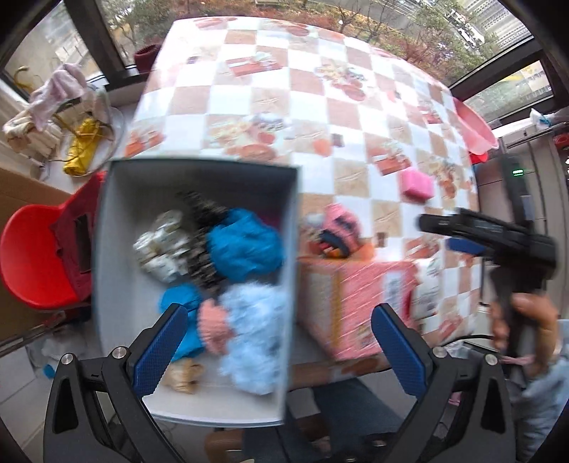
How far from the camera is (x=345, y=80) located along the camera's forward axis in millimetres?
329

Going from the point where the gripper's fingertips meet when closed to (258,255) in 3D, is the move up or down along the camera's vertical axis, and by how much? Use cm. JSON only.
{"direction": "up", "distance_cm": 2.2}

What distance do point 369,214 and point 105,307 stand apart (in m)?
0.379

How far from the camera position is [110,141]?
2.321ft

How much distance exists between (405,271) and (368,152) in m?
0.250

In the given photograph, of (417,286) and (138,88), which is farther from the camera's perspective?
(138,88)

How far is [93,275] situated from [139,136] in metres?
0.223

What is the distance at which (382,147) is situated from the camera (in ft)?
1.103

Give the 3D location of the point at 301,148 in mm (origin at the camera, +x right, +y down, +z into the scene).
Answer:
(34, -142, 306)

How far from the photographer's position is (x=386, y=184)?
13.12 inches

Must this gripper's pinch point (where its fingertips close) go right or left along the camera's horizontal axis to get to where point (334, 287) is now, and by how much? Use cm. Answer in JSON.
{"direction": "right", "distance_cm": 4.4}

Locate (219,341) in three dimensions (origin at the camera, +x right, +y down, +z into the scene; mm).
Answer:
(-68, 113, 227)

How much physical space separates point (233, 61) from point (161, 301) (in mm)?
403

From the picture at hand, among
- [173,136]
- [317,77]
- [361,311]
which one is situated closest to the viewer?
[361,311]

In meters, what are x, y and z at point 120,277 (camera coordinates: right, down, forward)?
(-0.193, 0.041, 0.212)

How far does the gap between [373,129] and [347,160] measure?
0.102 m

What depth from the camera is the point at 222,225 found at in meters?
0.226

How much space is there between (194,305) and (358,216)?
0.261 metres

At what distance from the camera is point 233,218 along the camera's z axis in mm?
221

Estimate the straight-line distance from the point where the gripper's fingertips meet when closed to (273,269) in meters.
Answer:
0.099

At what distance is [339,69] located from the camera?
0.328m

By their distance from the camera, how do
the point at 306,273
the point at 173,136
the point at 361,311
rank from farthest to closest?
1. the point at 173,136
2. the point at 306,273
3. the point at 361,311

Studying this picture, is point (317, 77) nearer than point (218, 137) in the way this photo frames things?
No

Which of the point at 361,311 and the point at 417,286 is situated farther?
the point at 417,286

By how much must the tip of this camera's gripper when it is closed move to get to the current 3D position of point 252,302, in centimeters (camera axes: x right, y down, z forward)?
(-2.6, 2.3, 7.6)

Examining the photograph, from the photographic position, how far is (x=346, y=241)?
9.82 inches

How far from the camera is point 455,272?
36.5cm
